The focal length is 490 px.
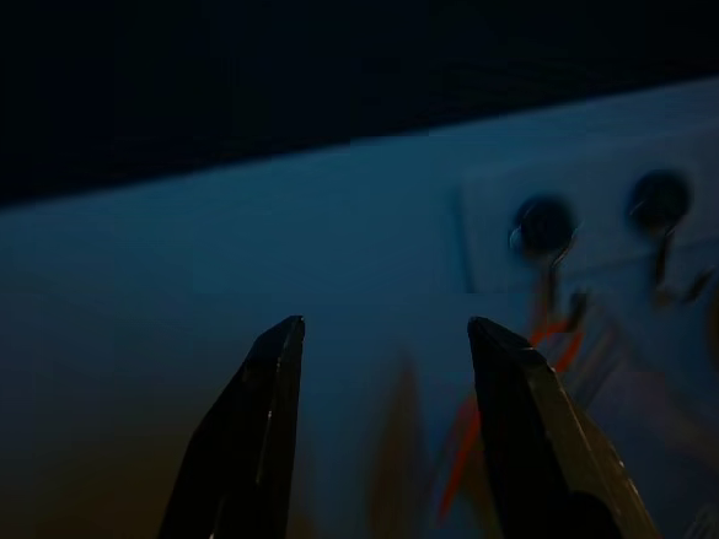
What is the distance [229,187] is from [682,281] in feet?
0.50

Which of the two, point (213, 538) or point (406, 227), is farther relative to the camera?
point (406, 227)

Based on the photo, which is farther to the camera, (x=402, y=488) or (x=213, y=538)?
(x=402, y=488)

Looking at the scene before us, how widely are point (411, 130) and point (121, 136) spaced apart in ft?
0.28

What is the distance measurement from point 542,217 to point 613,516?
107 mm

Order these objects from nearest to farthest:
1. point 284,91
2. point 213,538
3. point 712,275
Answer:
point 213,538 → point 284,91 → point 712,275

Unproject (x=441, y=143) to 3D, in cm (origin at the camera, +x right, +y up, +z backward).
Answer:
(2.5, 3.8, -14.9)

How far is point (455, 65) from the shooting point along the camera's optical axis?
149mm

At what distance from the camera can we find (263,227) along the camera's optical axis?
0.477ft

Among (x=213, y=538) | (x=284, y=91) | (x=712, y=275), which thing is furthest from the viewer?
(x=712, y=275)

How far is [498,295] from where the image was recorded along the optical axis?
0.16 m

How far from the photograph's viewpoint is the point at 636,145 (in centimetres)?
15.6

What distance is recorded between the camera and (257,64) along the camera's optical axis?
144mm

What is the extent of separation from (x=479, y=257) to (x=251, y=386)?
0.09 meters

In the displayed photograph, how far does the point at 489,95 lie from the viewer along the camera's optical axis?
0.493 ft

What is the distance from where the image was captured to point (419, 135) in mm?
148

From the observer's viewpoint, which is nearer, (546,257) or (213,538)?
(213,538)

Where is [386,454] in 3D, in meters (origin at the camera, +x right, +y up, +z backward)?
(0.009, -0.060, -0.159)

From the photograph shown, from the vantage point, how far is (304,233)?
0.15m

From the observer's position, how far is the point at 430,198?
0.15 m

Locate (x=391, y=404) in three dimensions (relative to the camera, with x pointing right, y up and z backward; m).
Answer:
(0.010, -0.043, -0.156)

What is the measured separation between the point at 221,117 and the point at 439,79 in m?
0.07

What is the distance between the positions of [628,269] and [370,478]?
0.11 m
